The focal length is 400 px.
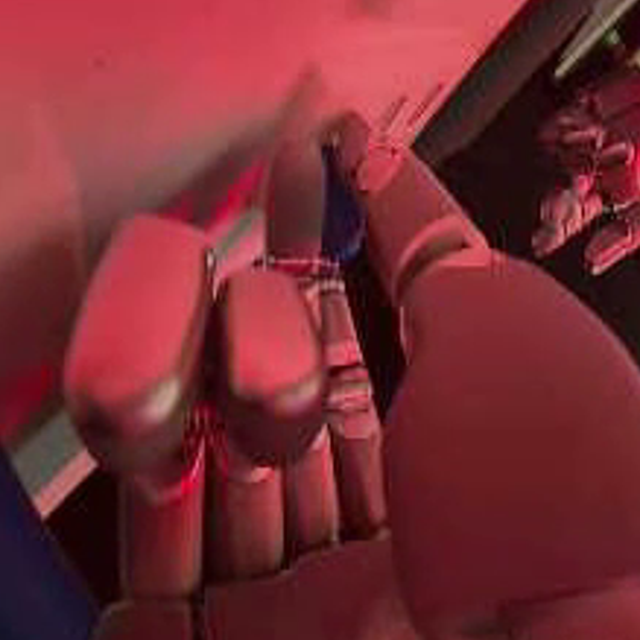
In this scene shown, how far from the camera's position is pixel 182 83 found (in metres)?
0.068

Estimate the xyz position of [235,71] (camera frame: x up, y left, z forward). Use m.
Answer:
(0.041, 0.019, 0.076)

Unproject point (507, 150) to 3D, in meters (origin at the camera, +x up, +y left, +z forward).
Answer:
(0.566, -0.753, 1.432)

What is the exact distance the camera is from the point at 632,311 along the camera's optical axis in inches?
66.96

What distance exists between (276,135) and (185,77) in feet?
0.154

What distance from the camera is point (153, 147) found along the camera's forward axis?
2.96 inches

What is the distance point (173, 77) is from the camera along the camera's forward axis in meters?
0.065

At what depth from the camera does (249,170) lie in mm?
118

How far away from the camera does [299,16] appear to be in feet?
0.248

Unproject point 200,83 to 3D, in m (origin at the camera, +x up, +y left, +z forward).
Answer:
(0.036, 0.025, 0.071)

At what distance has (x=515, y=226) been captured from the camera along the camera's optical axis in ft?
4.100

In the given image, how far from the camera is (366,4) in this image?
3.44 inches

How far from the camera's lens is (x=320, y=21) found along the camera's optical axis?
0.082m
